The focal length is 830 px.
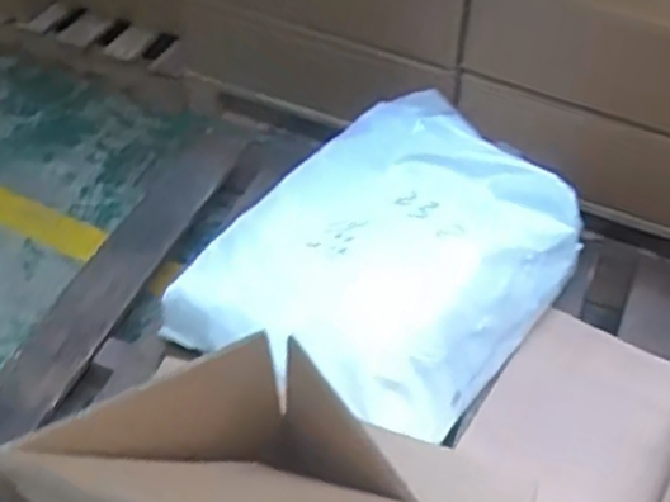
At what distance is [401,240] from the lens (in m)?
1.21

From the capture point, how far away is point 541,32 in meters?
1.40

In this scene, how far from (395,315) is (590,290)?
433 millimetres

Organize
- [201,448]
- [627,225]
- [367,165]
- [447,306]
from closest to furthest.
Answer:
1. [201,448]
2. [447,306]
3. [367,165]
4. [627,225]

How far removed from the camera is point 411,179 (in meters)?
1.26

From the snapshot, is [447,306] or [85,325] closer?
[447,306]

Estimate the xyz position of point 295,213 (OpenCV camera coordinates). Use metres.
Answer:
(-0.060, -0.056, 1.255)

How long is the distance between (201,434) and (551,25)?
95.6 cm

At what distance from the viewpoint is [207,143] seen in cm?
156.9

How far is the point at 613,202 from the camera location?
4.793ft

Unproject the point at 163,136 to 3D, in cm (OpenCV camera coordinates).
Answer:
(-36.0, -24.0, 174.9)

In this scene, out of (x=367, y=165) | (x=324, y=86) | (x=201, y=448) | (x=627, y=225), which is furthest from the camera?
(x=324, y=86)

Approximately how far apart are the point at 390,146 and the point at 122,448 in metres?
0.72

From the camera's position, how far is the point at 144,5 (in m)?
1.75

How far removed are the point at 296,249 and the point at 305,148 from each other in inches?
22.80

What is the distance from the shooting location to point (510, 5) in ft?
4.46

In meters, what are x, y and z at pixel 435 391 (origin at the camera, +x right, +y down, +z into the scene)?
(0.140, 0.194, 1.153)

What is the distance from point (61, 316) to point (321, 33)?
0.67m

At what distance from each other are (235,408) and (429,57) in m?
0.88

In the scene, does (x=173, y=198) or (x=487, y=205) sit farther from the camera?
(x=173, y=198)

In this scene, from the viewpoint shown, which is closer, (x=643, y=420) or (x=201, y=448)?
(x=201, y=448)

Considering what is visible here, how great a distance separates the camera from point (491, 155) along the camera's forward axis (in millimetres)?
1282

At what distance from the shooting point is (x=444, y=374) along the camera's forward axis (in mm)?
1155
